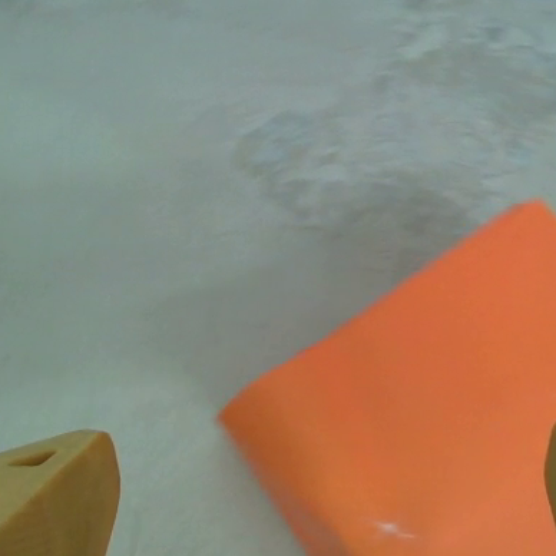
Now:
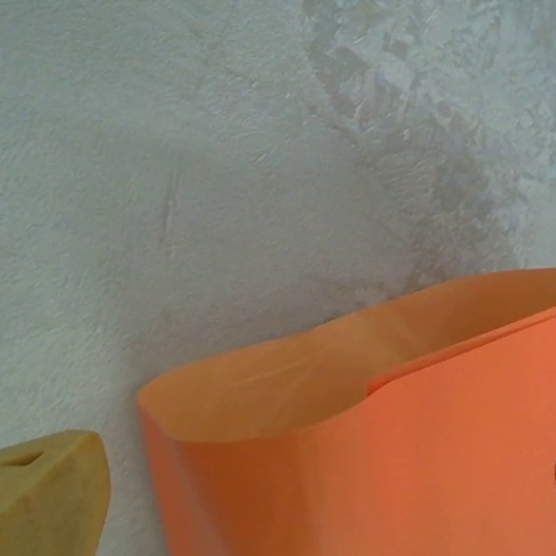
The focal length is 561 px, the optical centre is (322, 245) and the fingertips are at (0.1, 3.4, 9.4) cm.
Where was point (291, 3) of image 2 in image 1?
[242, 178]
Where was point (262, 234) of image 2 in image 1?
[280, 311]
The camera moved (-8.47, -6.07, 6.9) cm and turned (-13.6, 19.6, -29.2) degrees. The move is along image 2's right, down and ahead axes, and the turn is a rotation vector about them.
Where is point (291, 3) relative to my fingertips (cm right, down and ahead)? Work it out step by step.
Match in image 1: (242, 178)
Lens distortion: small
With the camera's turn undone = (242, 178) rotated by (13.6, -19.6, 29.2) degrees = (113, -65)
Disparity in x = 113 − 291 = -178 px
Pixels from centre = 113 − 322 = -209 px
Depth = (focal length × move right − pixels from centre × move ahead) / disparity = (561 × (-8.47) − (-209) × 6.9) / (-178) = (-4751.67 − (-1442.1)) / (-178) = -3309.57 / (-178) = 18.6 cm
Right of the camera = (x − centre x) × depth / focal length = (291 − 322) × 18.6 / 561 = -1.0 cm
Down from the camera = (y − centre y) × depth / focal length = (3 − 245) × 18.6 / 561 = -8.0 cm
Offset = (right, down, depth) − fingertips = (-1.0, -8.0, 18.6) − (0.1, 3.4, 9.4) = (-1.1, -11.4, 9.2) cm
Between the fingers? no
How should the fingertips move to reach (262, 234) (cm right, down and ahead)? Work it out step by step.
Match in image 1: (280, 311)
Lens distortion: small
With the camera's turn undone = (280, 311) rotated by (13.6, -19.6, 29.2) degrees = (86, 98)
Disparity in x = 86 − 262 = -176 px
Pixels from centre = 86 − 322 = -236 px
Depth = (focal length × move right − pixels from centre × move ahead) / disparity = (561 × (-8.47) − (-236) × 6.9) / (-176) = (-4751.67 − (-1628.4)) / (-176) = -3123.27 / (-176) = 17.7 cm
Right of the camera = (x − centre x) × depth / focal length = (262 − 322) × 17.7 / 561 = -1.9 cm
Down from the camera = (y − centre y) × depth / focal length = (234 − 245) × 17.7 / 561 = -0.3 cm
Offset = (right, down, depth) − fingertips = (-1.9, -0.3, 17.7) − (0.1, 3.4, 9.4) = (-2.0, -3.7, 8.3) cm
Between the fingers? no
